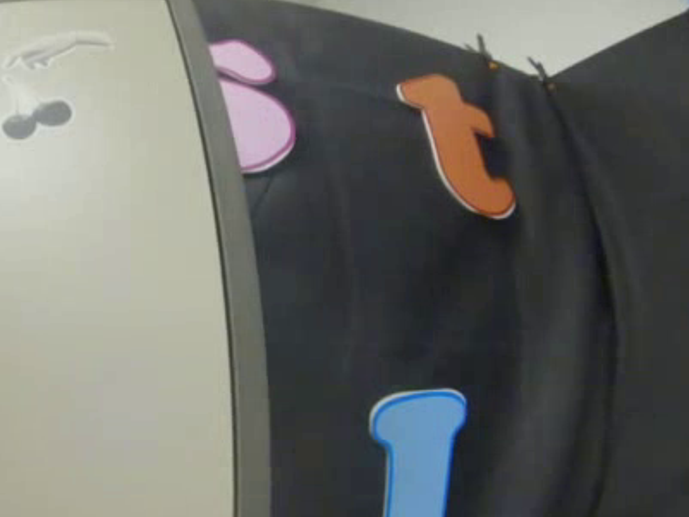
Prompt: Guess how far the point at 346,340 is from the lens. [centimeters]
Response: 61.1 centimeters.

Prompt: Does the point at 310,253 fall at a range of less than 30 centimeters from the camera?
Response: No.

Prompt: From this vantage point, how far off is the point at 318,507, in centimeters?
Response: 54.0 centimeters.

Prompt: How far off is the point at 0,160 from whoever took this picture, in centimeters?
Response: 22.5 centimeters.

Prompt: For this image, determine the depth of the point at 509,418. [centimeters]
Response: 69.8 centimeters.

